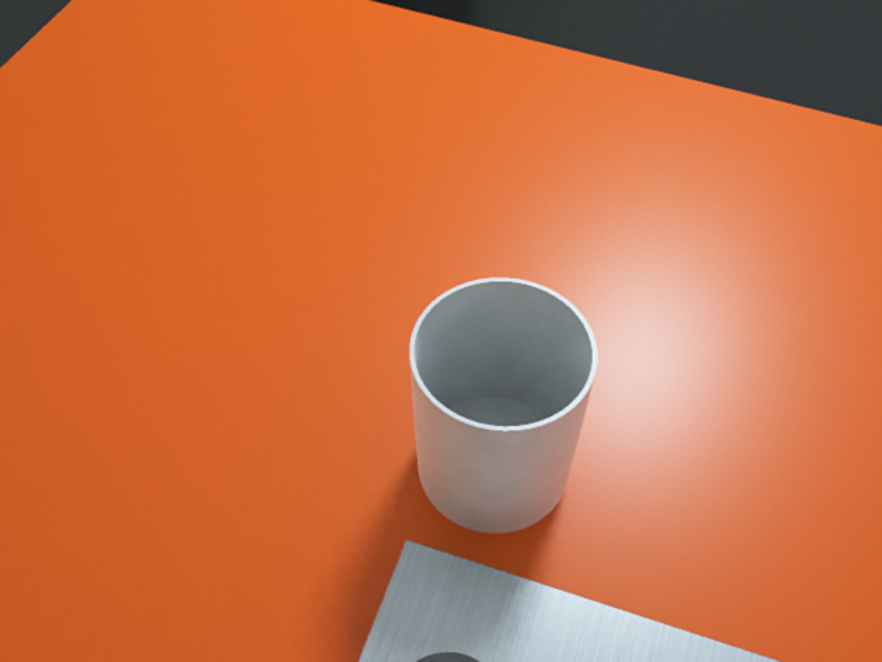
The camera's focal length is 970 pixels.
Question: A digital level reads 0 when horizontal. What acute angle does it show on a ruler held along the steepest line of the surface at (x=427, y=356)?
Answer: 89 degrees

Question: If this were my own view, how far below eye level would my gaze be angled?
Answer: 53 degrees

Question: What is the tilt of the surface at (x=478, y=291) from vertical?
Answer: 1 degree

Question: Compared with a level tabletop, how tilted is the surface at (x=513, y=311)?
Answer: 89 degrees

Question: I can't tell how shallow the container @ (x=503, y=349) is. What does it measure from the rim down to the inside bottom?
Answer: 59mm

